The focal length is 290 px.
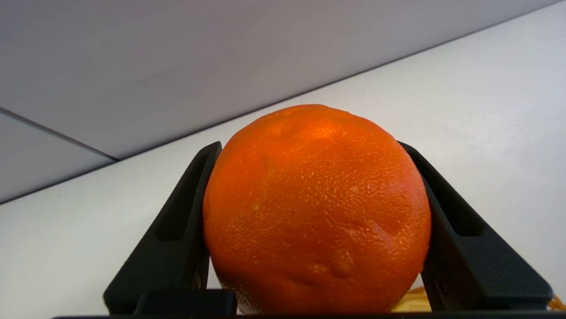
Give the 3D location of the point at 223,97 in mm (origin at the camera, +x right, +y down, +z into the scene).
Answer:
(-40, -41, 178)

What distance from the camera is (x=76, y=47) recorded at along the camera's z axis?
10.5 centimetres

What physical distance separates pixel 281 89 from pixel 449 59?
137 mm

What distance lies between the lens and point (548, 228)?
0.622 feet

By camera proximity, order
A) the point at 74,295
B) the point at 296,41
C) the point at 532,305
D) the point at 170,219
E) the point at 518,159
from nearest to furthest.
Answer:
the point at 532,305 < the point at 170,219 < the point at 296,41 < the point at 74,295 < the point at 518,159

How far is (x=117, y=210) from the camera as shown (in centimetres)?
19.3

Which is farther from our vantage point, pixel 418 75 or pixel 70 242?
pixel 418 75

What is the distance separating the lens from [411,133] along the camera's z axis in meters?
0.207

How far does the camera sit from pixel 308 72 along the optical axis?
7.44 inches

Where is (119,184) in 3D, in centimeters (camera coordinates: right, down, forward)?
(-11.7, 1.5, 19.7)

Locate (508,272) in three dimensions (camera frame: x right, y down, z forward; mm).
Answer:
(52, 25, 66)

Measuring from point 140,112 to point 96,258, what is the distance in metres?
0.103

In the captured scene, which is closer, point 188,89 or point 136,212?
point 188,89

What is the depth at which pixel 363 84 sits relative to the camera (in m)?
0.217

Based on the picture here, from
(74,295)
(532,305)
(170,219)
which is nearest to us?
(532,305)

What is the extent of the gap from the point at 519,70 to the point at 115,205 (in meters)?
0.316

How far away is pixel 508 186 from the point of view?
0.197 meters

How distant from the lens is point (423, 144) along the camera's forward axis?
0.204 m

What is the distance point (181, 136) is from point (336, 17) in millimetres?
130

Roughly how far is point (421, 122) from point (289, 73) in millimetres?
105

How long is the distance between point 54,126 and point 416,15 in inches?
8.32

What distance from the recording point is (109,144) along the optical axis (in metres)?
0.178

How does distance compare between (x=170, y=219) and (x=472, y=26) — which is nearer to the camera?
(x=170, y=219)
